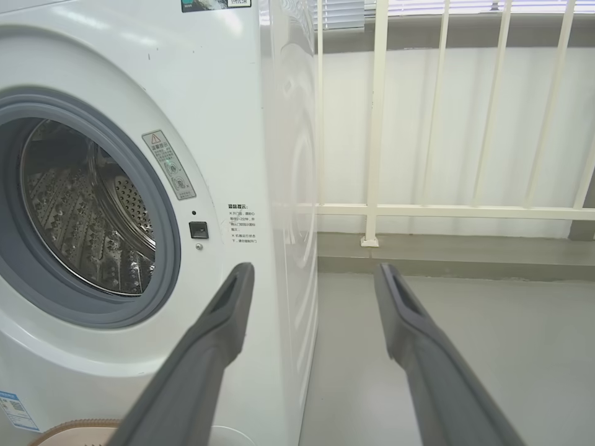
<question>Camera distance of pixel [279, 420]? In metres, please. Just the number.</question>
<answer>0.439</answer>
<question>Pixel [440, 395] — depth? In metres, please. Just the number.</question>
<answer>0.059</answer>
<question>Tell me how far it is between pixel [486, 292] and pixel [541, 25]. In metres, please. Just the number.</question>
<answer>0.946</answer>
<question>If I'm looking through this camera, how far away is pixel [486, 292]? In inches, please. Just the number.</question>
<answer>41.4</answer>
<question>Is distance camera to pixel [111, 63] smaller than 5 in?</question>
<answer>no</answer>
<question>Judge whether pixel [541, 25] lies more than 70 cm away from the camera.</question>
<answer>yes</answer>
